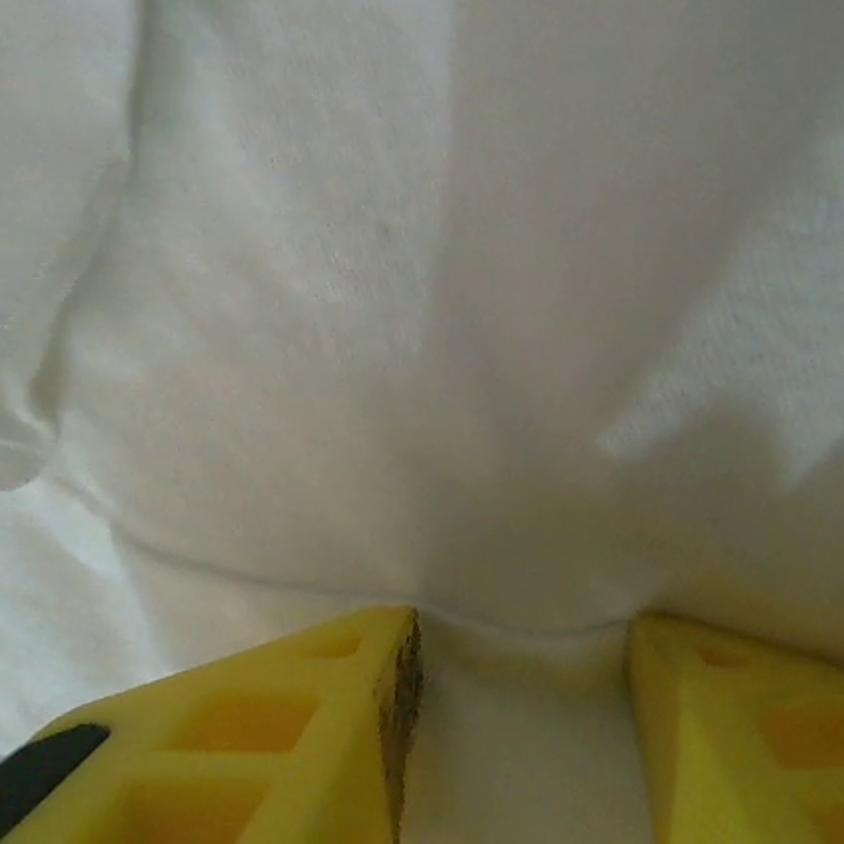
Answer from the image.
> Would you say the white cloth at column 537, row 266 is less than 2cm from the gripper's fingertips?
no
